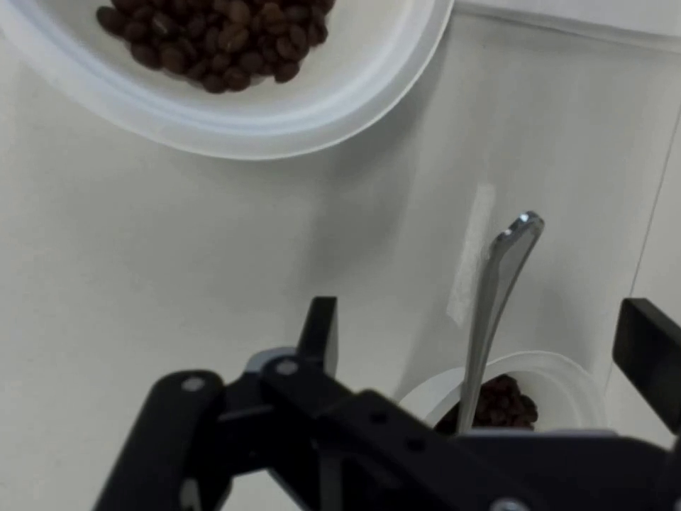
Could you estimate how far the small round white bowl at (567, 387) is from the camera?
About 10.2 in from the camera.

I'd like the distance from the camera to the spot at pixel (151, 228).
About 7.7 in.

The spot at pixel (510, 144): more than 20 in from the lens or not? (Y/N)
N

